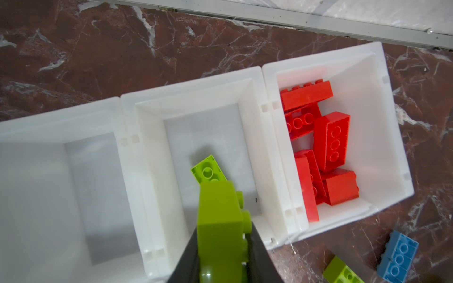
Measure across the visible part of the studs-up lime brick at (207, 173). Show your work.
Actual span ≈ 3.1 cm
Edges: (197, 180), (219, 167)
Span in pixels = sqrt((219 - 197)^2 + (180 - 167)^2) = 26 px
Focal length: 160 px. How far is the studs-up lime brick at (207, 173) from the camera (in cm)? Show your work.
Distance = focal length * actual span / span in pixels = 160 * 3.1 / 26 = 19.1 cm
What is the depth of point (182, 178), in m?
0.20
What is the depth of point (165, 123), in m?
0.20
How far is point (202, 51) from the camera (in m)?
0.21
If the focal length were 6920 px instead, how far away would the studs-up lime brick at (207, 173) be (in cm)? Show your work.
Distance = focal length * actual span / span in pixels = 6920 * 3.1 / 26 = 825.1 cm
